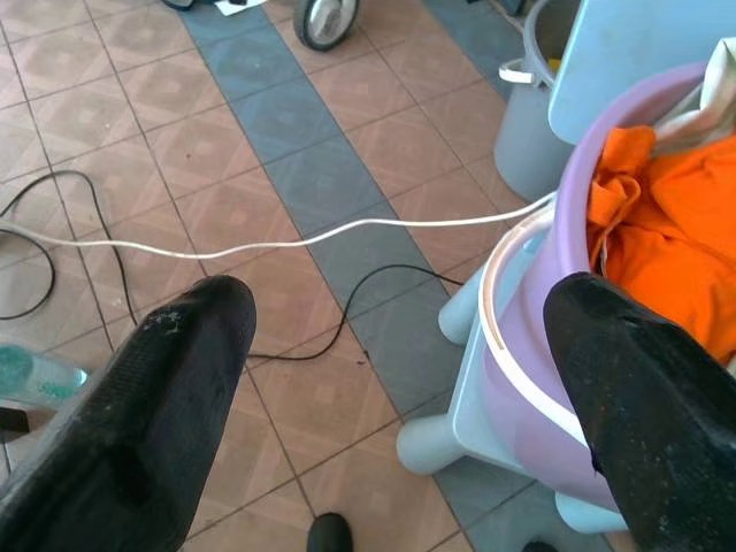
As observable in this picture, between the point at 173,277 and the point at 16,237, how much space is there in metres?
0.325

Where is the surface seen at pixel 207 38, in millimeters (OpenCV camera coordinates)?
(-390, -566, 1109)

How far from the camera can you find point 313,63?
42.97 inches

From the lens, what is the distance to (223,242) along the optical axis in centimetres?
92.0

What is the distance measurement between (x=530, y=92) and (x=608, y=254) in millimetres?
629

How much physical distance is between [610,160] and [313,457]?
677 millimetres

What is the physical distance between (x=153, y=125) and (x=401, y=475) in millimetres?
874

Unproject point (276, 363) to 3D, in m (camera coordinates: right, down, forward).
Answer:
(-0.170, 0.159, 0.839)

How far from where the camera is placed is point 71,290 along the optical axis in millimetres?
873

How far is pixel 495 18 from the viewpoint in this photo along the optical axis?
116.7cm

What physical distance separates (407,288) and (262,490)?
0.432 metres

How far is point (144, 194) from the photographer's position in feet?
3.117

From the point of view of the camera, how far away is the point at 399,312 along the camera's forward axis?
0.881 m

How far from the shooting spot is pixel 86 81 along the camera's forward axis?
3.443ft

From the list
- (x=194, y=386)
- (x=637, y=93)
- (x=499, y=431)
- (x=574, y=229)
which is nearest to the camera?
(x=194, y=386)

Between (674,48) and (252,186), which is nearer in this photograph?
(674,48)

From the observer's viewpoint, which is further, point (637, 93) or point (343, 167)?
point (343, 167)

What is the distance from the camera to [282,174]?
979mm

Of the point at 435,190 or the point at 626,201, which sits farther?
the point at 435,190

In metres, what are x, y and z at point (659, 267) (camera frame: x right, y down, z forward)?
(0.159, -0.004, 0.256)

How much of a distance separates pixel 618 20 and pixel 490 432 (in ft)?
1.243

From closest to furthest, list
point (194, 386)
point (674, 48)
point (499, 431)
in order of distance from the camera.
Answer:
1. point (194, 386)
2. point (674, 48)
3. point (499, 431)

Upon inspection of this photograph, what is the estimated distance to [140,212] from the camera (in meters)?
0.936
